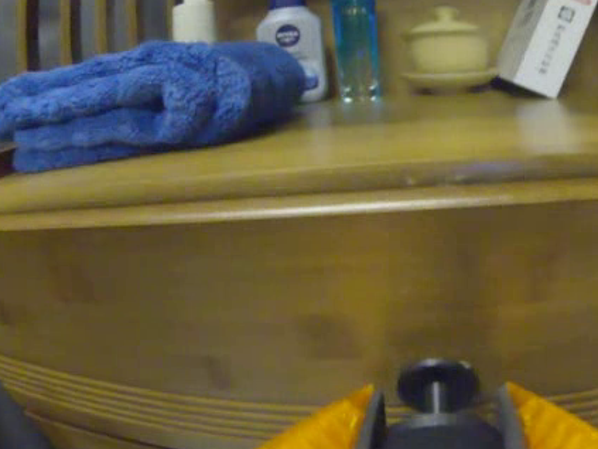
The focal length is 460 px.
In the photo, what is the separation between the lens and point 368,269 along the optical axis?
13.1 cm

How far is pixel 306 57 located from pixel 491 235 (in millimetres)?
327

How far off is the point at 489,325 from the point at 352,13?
323 millimetres

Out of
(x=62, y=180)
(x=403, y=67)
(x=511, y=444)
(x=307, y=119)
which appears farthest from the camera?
(x=403, y=67)

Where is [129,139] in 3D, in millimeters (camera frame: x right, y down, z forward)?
(-85, -45, 213)

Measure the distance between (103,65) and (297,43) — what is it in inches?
8.65

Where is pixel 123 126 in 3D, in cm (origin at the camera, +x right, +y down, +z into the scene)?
(-8.8, -5.2, 21.1)

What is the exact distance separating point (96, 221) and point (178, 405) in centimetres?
8.9

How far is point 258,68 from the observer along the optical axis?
0.750ft

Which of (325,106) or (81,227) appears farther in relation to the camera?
(325,106)

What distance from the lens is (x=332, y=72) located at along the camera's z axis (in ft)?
1.394

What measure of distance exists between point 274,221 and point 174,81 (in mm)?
109

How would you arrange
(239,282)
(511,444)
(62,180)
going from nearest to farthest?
(511,444)
(239,282)
(62,180)

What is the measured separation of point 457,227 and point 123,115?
169mm

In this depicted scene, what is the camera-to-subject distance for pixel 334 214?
5.00 inches

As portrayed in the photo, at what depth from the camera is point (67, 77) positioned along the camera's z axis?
0.220 metres

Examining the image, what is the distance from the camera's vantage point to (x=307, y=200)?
0.134m

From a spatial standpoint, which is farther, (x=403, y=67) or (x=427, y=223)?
(x=403, y=67)

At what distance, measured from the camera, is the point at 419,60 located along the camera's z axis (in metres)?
0.340

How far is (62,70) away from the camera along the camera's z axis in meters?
0.225

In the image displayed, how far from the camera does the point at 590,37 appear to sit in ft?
1.170

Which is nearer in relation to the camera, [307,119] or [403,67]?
[307,119]

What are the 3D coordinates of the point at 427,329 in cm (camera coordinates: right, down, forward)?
(3.8, 3.7, 13.3)
